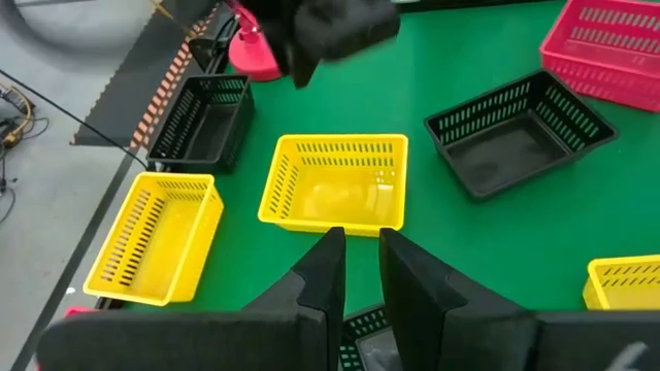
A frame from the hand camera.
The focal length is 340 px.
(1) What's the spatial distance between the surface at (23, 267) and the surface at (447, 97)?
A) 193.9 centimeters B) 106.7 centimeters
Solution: A
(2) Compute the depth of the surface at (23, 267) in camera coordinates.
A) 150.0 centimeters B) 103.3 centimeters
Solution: A
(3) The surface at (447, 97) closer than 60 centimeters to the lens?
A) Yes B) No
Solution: A
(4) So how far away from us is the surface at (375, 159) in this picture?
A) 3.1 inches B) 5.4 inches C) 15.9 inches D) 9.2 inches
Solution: C
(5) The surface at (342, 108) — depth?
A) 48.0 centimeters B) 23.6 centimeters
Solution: A
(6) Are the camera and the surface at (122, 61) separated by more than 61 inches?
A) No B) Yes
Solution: B
